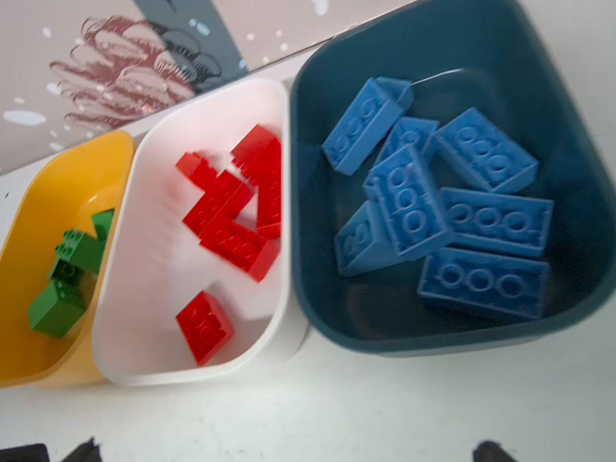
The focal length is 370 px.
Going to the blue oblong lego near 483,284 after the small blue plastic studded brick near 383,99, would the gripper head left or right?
right

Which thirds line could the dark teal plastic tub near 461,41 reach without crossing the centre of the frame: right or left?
right

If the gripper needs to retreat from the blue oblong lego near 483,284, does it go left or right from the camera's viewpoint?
left

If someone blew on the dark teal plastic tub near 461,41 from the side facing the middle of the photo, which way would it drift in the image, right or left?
right

